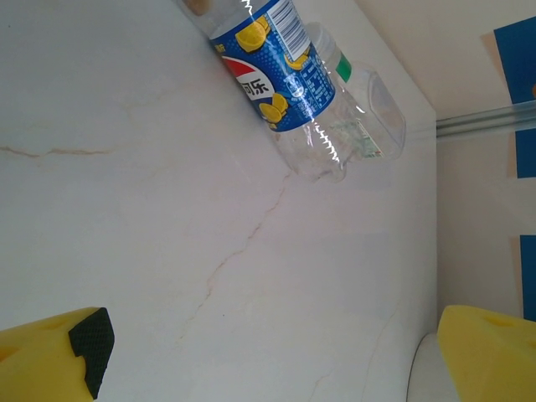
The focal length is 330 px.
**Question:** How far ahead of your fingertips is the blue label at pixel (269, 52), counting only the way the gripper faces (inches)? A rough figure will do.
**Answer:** 6

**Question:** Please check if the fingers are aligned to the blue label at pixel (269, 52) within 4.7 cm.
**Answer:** No

